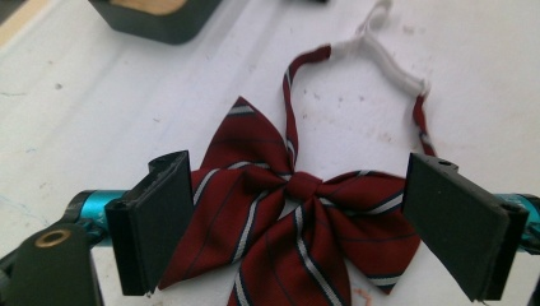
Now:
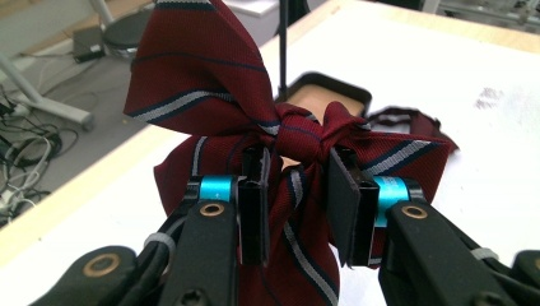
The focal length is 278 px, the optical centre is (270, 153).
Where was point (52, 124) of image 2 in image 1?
out of view
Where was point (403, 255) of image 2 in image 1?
on the gripper
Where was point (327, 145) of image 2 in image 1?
moved
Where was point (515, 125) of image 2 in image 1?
out of view
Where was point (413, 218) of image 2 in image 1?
on the gripper
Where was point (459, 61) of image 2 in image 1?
out of view
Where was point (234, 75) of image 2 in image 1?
moved
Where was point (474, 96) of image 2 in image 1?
out of view
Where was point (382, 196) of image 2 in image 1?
on the gripper
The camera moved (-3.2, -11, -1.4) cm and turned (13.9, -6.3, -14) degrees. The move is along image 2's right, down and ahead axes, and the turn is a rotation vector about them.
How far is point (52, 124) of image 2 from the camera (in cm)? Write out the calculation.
Same point in image 1: out of view, so can't triangulate
Depth by eye ≈ 137.5 cm
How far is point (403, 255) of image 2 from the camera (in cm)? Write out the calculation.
Same point in image 1: it moves with the camera, so can't triangulate
Depth by eye ≈ 5.9 cm
